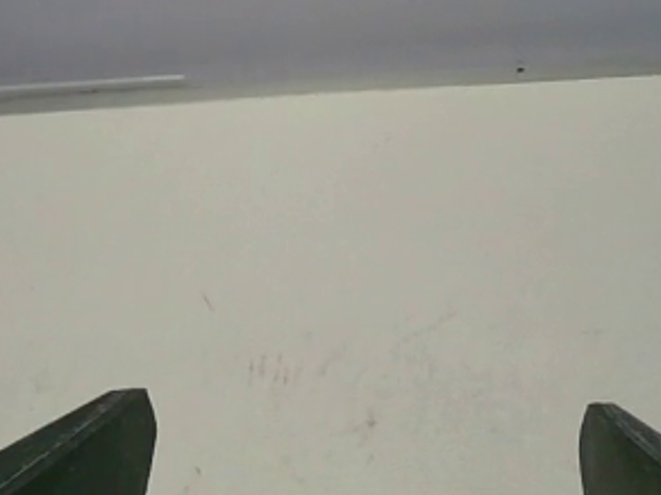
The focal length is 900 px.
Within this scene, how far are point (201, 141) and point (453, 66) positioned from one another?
0.201 metres

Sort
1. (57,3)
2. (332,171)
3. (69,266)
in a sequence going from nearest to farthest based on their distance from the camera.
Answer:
1. (69,266)
2. (332,171)
3. (57,3)

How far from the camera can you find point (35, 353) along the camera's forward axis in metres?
0.532

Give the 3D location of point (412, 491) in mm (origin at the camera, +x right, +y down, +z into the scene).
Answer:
(42, 126, 452)

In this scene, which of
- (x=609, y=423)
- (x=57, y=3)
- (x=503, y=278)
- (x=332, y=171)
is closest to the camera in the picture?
(x=609, y=423)

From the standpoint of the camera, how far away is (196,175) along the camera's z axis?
0.623 meters

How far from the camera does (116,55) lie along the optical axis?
27.21 inches

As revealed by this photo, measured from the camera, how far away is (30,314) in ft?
1.810

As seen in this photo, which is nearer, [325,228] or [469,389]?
[469,389]

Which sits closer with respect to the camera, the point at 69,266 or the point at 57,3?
the point at 69,266

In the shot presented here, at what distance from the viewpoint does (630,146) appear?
23.99 inches

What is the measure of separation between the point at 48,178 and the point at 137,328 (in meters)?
0.155

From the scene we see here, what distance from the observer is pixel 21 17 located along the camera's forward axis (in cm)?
66.5

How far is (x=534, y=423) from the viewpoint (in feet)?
1.548

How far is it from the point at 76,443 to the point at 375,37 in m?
0.596

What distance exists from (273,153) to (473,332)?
20.3 cm

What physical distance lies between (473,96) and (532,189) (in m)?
0.102

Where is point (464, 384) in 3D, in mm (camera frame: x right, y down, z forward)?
(75, 77, 493)

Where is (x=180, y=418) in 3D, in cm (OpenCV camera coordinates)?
(-8.2, 9.5, 49.3)

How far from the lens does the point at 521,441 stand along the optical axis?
0.465 m

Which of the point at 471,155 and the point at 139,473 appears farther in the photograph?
the point at 471,155

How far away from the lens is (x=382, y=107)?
656 millimetres

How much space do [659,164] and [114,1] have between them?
1.302 feet
